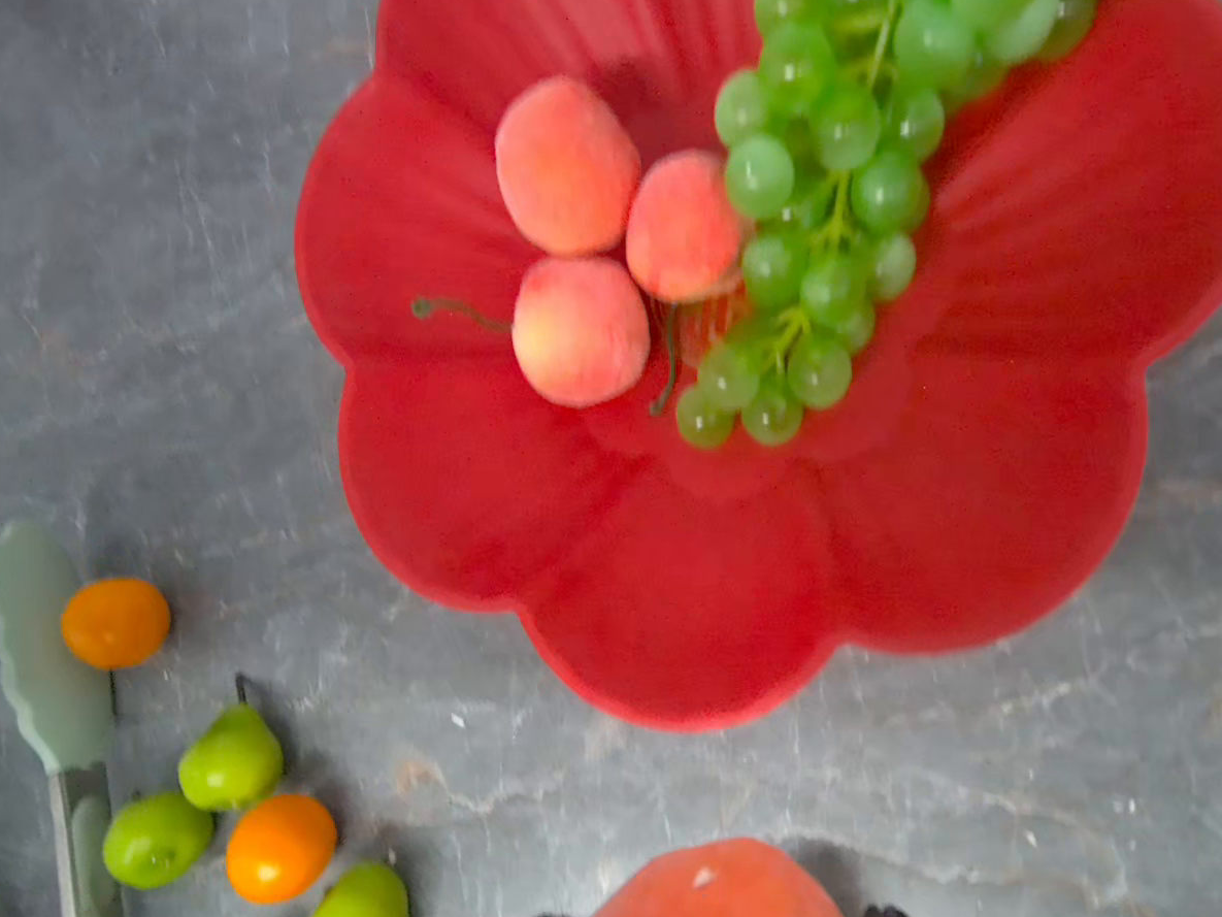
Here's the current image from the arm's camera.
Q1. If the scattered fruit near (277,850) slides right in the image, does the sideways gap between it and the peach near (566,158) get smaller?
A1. yes

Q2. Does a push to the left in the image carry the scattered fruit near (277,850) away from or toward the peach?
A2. away from

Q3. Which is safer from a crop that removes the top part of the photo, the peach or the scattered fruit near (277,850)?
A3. the scattered fruit

